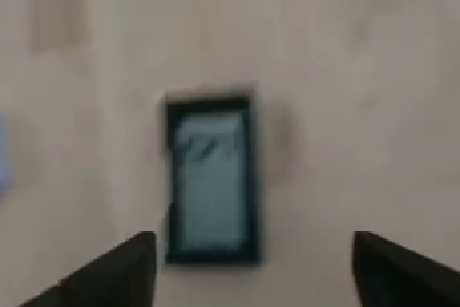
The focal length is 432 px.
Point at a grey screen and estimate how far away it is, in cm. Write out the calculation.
Pixel: (210, 180)
Edge pixels: (213, 93), (213, 263)
Span in the image = 263 - 93 = 170 px
Real span ≈ 6.0 cm
Distance = focal length × real span / span in the image = 432 × 6.0 / 170 = 15.2 cm
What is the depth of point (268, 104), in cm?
16.4
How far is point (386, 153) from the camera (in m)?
0.152
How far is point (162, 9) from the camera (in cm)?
17.9
